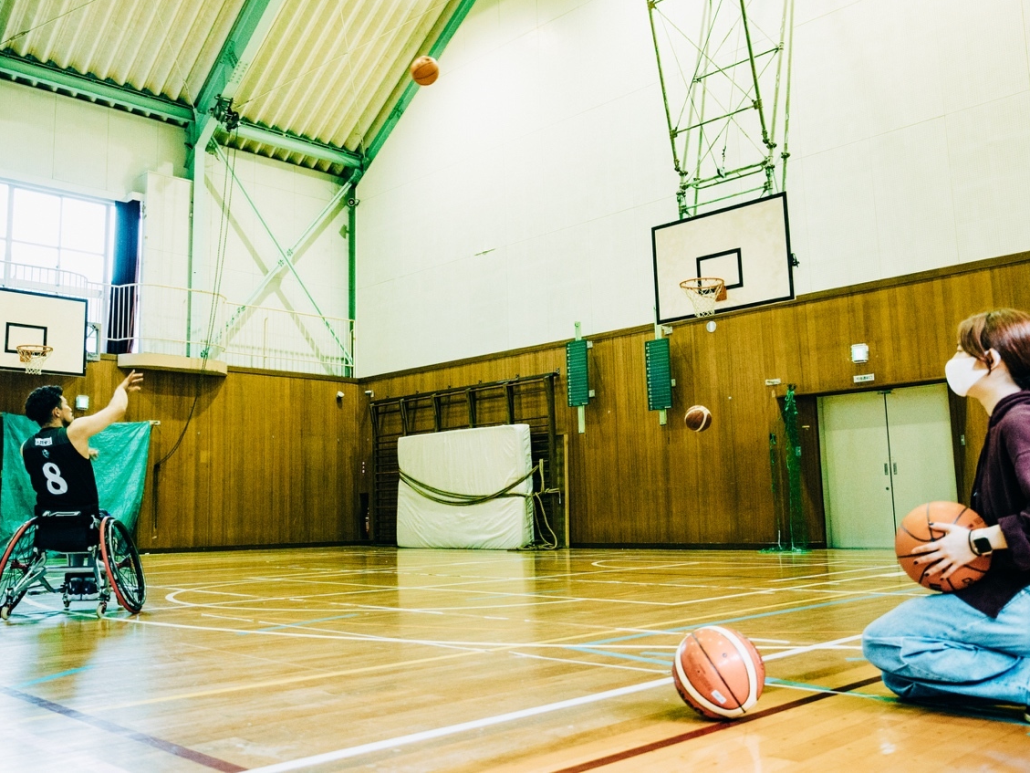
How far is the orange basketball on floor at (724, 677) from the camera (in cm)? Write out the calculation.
Endpoints: (672, 671), (764, 671)
True span ≈ 25.0 cm
Apparent span = 764 − 672 = 92 px
Focal length ≈ 880 px
Depth = focal length × true span / apparent span = 880 × 25.0 / 92 = 239.1 cm
